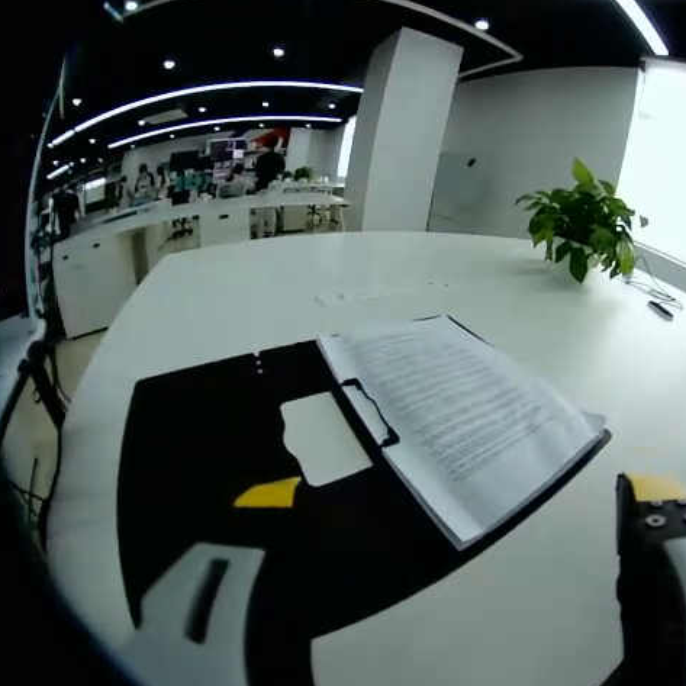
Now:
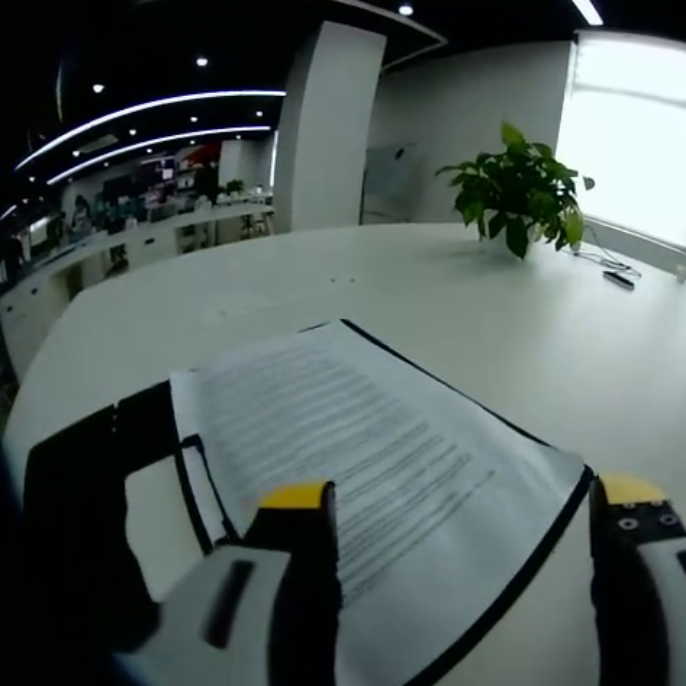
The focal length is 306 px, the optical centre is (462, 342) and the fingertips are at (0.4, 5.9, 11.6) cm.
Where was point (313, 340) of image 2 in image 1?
[429, 327]
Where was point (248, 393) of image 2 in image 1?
[390, 357]
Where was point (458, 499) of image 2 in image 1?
[535, 426]
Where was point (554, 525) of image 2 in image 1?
[587, 452]
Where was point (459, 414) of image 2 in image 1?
[536, 385]
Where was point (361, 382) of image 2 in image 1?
[473, 358]
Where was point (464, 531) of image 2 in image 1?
[538, 442]
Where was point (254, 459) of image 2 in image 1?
[405, 396]
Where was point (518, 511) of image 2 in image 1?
[568, 437]
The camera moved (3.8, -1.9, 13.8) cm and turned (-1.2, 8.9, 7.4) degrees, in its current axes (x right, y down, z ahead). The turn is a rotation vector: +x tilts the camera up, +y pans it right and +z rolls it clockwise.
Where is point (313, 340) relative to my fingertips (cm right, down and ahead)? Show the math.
Match in image 1: (429, 327)
Lens distortion: too large to triangulate
Depth ≈ 28.8 cm
Right of the camera ≈ -15.3 cm
Down from the camera ≈ -0.2 cm
From the fingertips = (right, down, depth) − fingertips = (-15.3, -0.2, 28.8) − (0.4, 5.9, 11.6) = (-15.7, -6.1, 17.2) cm
Between the fingers? no
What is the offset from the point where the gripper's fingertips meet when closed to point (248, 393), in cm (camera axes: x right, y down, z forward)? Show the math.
Match in image 1: (390, 357)
Lens distortion: too large to triangulate
Depth ≈ 20.0 cm
Right of the camera ≈ -17.3 cm
Down from the camera ≈ 4.1 cm
From the fingertips = (right, down, depth) − fingertips = (-17.3, 4.1, 20.0) − (0.4, 5.9, 11.6) = (-17.7, -1.8, 8.4) cm
Between the fingers? no
